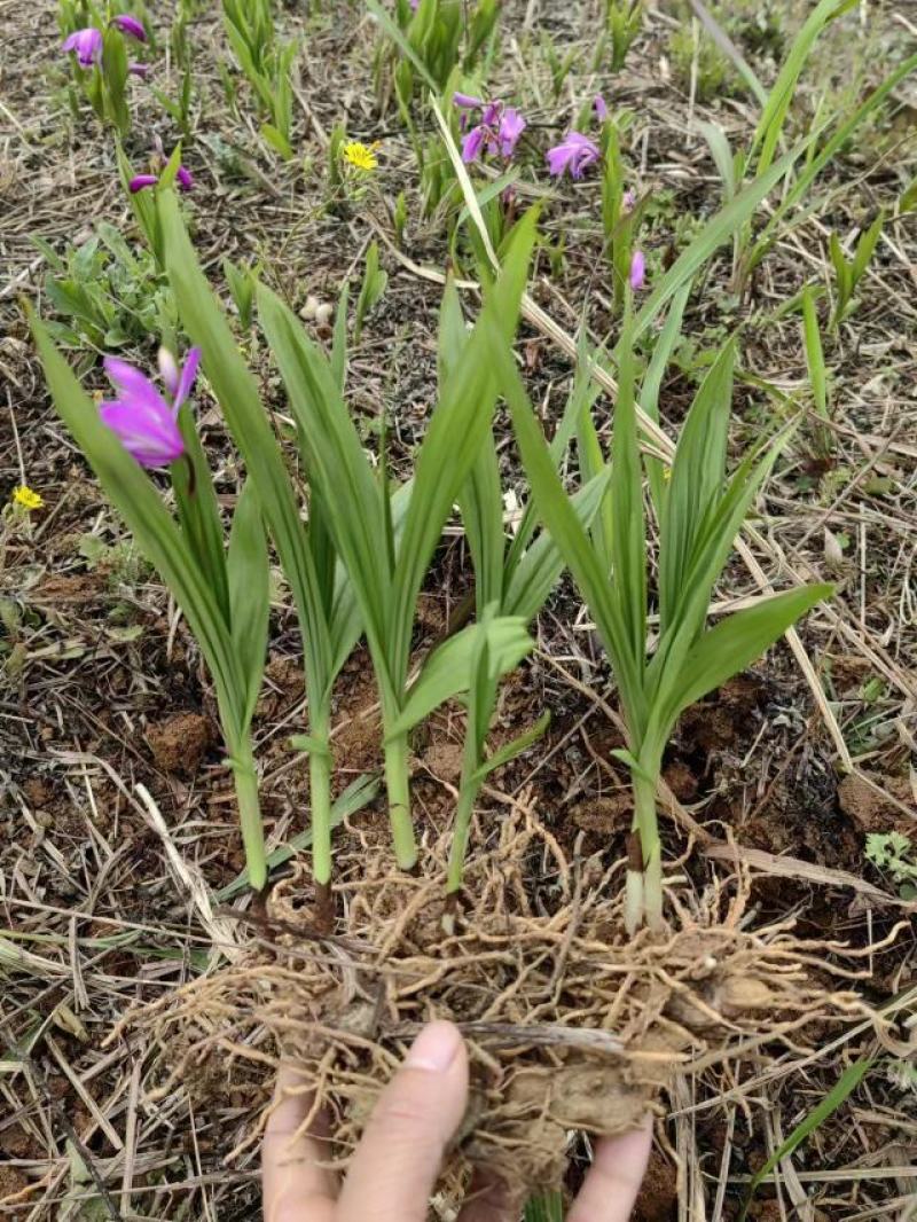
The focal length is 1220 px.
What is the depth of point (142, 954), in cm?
45.7
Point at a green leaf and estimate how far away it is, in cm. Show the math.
Position in the image: (245, 432)
Opposite edges: (162, 190), (330, 679)
Size in pixels = √((330 - 162)² + (679 - 190)²) = 517 px
Actual size ≈ 15.3 cm
Depth = focal length · actual size / size in pixels = 1220 · 15.3 / 517 = 36.1 cm
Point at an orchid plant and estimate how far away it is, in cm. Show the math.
Position in the image: (415, 532)
Opposite edges: (409, 864), (517, 228)
Size in pixels = √((517 - 409)² + (864 - 228)²) = 645 px
Actual size ≈ 19.7 cm
Depth = focal length · actual size / size in pixels = 1220 · 19.7 / 645 = 37.3 cm
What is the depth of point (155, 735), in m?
0.49
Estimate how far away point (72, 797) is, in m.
0.49
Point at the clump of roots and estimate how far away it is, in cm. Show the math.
Position in the image: (506, 996)
Opposite edges: (126, 1020), (854, 996)
Size in pixels = √((854 - 126)² + (1020 - 996)²) = 728 px
Actual size ≈ 23.8 cm
Depth = focal length · actual size / size in pixels = 1220 · 23.8 / 728 = 39.9 cm
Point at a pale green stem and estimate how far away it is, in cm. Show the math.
Position in the image: (321, 812)
Opposite edges: (319, 734), (322, 885)
Size in pixels = √((322 - 319)² + (885 - 734)²) = 151 px
Actual size ≈ 5.1 cm
Depth = focal length · actual size / size in pixels = 1220 · 5.1 / 151 = 41.2 cm
